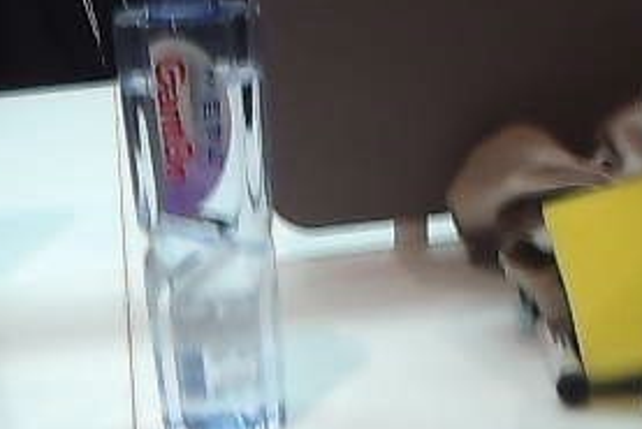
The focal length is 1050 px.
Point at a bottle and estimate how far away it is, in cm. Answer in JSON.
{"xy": [184, 47], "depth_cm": 42.2}
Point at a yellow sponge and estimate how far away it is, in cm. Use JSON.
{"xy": [626, 240], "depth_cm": 52.4}
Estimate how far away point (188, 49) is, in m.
0.423
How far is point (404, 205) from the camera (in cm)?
71.4
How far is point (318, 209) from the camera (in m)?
0.712
